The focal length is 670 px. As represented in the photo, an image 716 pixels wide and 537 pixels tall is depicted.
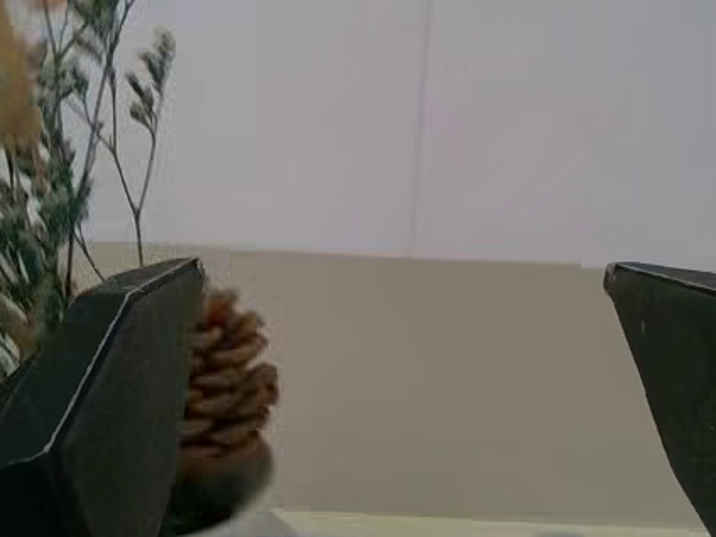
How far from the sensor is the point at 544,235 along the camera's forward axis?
70.2 cm

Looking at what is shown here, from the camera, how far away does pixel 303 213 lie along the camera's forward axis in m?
0.69

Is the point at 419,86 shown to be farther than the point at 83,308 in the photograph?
Yes

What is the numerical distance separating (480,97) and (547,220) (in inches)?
5.82

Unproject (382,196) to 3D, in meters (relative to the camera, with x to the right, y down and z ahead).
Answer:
(0.025, -0.075, 0.689)

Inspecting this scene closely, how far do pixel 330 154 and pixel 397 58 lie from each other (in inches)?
4.61

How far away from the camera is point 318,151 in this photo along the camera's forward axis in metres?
0.67

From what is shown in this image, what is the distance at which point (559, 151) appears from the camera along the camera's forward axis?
0.67 m

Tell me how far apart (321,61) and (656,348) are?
599 millimetres

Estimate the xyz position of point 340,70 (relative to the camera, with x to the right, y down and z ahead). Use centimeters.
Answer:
(-1.8, -19.6, 64.8)

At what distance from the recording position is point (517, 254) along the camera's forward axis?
70.8cm

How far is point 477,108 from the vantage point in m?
0.66

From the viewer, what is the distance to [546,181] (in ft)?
2.24

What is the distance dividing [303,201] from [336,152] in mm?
62

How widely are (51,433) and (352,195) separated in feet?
2.08

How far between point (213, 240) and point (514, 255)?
1.039 ft

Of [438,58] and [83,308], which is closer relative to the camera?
[83,308]

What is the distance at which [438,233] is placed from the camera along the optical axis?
702 mm

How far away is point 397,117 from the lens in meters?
0.66

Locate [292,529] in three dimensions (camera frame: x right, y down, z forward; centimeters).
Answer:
(-3.1, 12.5, 33.1)
